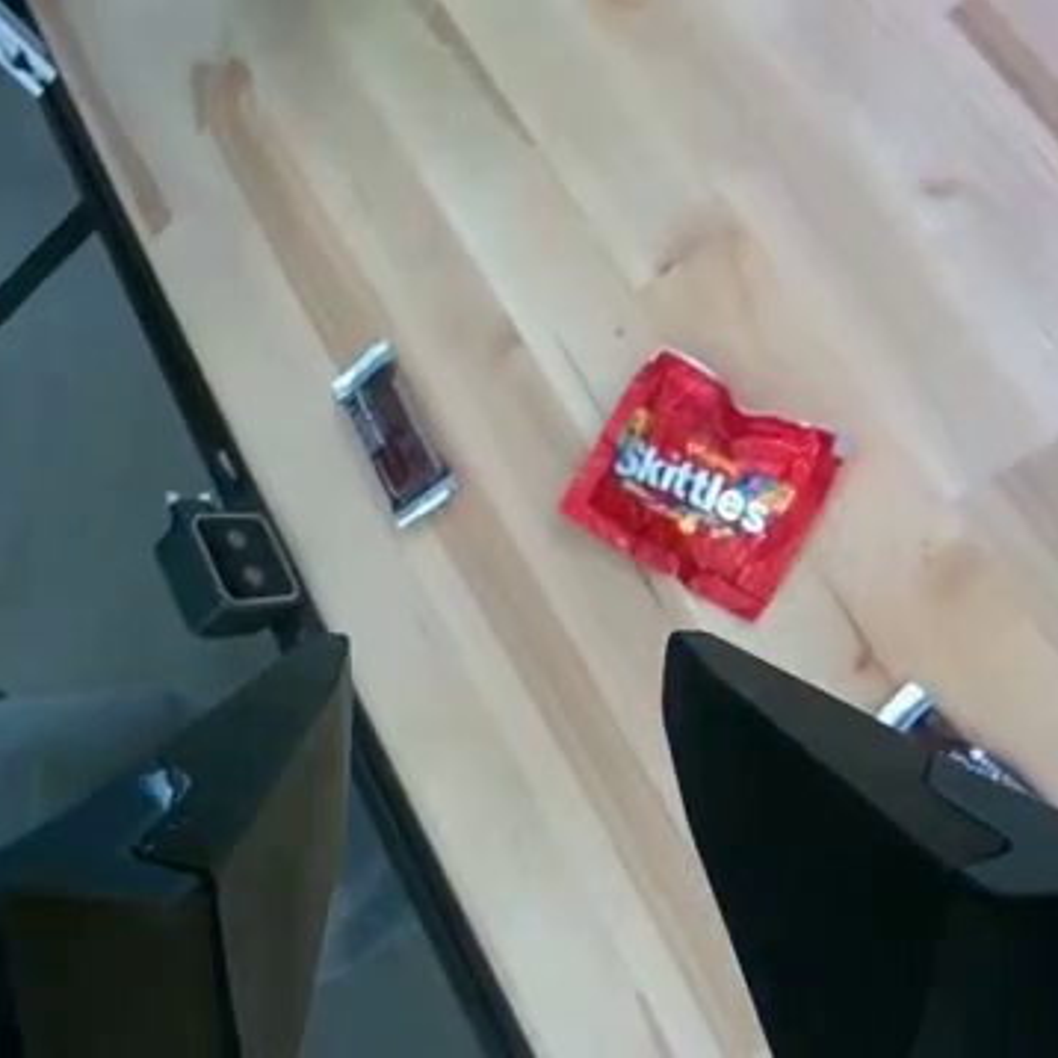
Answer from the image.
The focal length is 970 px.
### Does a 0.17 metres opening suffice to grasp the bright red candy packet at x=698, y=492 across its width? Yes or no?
Yes.

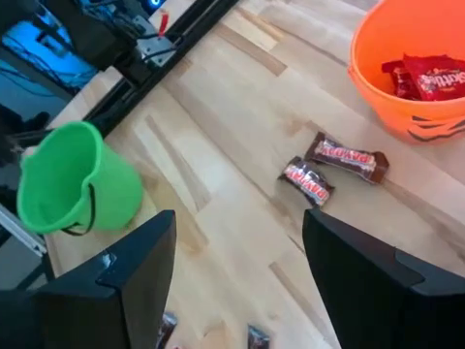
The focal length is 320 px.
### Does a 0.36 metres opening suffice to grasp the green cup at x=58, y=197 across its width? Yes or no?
Yes.

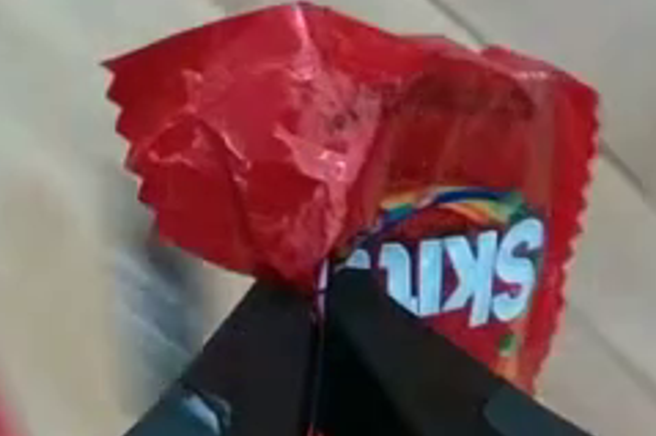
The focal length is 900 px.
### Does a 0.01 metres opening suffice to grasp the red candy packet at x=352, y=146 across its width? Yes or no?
No.

